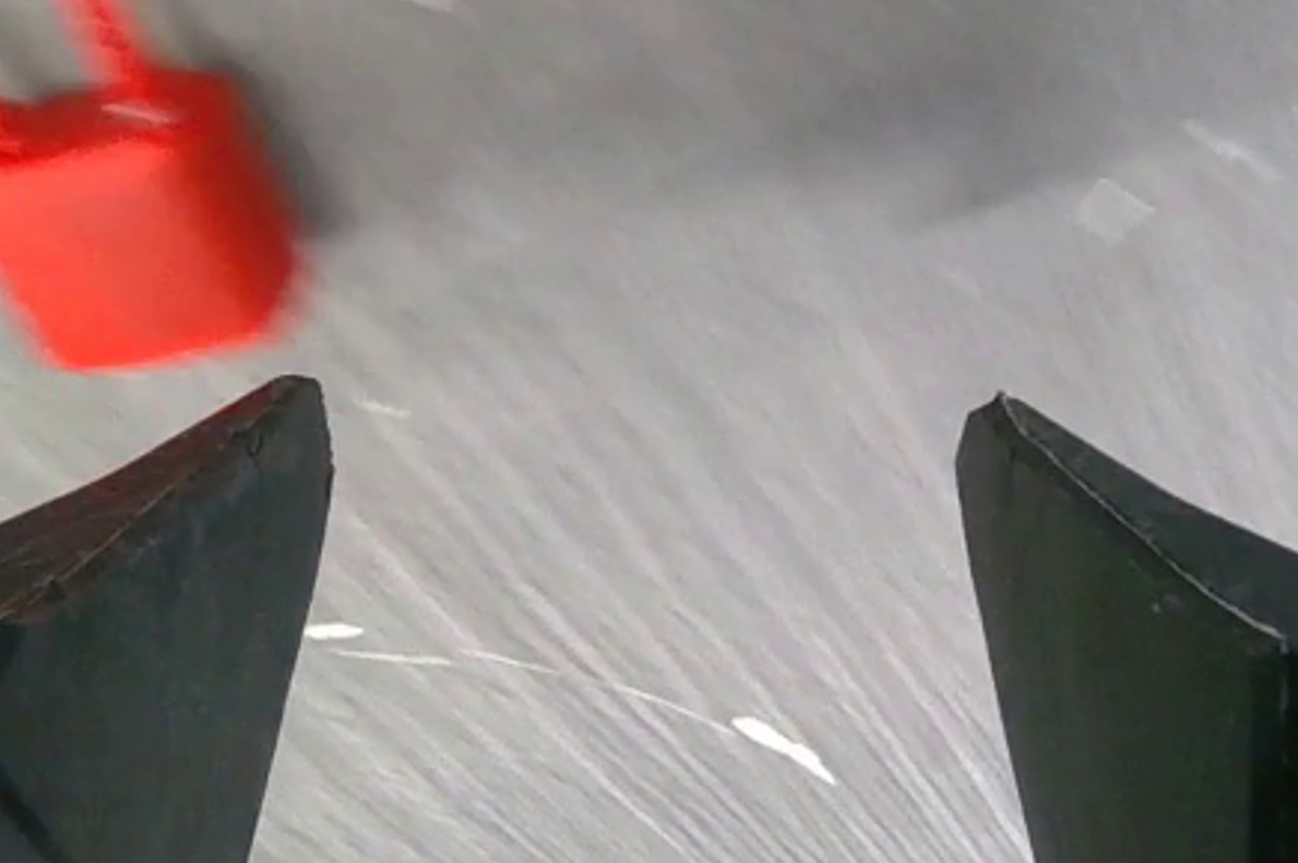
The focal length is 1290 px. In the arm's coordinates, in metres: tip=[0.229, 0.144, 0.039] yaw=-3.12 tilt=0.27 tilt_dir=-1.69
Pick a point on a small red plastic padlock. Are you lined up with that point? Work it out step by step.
Small red plastic padlock: pixel (120, 215)
Going straight down, the gripper lands at: (637, 256)
Gap right in the picture ≈ -0.060 m
Gap up in the picture ≈ 0.020 m
Picture right, in the arm's axes = (cos(yaw), sin(yaw)) = (cos(-3.12), sin(-3.12)) = (-1.000, -0.022)
Picture up, in the arm's axes = (-sin(yaw), cos(yaw)) = (0.022, -1.000)
Move = gap right × picture right + gap up × picture up = -0.060 × (-1.000, -0.022) + 0.020 × (0.022, -1.000) = (0.060, -0.019) m
New position = tip + move = (0.229, 0.144) + (0.060, -0.019) = (0.289, 0.125) m
Length of the move = √(0.060² + (-0.019)²) = 0.063 m
Lined up (within 0.02 m)? 0.063 ≥ 0.02, so no
